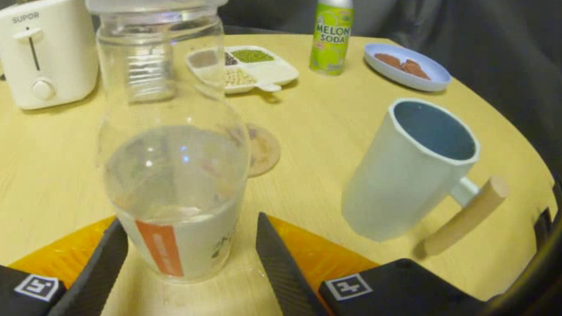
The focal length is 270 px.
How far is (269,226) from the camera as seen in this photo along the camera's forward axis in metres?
0.141

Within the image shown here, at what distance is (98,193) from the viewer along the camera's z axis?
18.4cm

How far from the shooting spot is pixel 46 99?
0.767ft

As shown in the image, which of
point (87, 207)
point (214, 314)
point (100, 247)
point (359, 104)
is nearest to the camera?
point (100, 247)

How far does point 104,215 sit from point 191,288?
91 millimetres

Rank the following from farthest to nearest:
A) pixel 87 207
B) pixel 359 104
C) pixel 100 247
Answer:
pixel 359 104
pixel 87 207
pixel 100 247

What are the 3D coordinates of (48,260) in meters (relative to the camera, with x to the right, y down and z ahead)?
(-0.088, 0.056, 0.075)

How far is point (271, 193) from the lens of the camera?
0.221m

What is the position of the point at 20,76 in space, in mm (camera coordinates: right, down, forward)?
(-298, -99, 193)

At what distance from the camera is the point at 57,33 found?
19.0 cm

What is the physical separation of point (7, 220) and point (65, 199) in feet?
0.198

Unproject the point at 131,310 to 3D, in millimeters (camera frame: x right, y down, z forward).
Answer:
(-80, 116, 126)

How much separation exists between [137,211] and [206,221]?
25mm

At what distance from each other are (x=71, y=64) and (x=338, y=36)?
37.7 centimetres

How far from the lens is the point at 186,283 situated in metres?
0.150

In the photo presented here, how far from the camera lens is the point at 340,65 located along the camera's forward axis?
1.379ft

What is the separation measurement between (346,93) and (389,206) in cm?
25.8

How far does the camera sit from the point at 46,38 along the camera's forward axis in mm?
183

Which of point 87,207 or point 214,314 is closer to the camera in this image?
point 214,314

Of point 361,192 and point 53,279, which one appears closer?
point 53,279

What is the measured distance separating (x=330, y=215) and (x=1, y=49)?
1.312 feet

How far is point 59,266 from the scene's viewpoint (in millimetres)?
74

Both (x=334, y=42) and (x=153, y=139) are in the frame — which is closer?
(x=153, y=139)
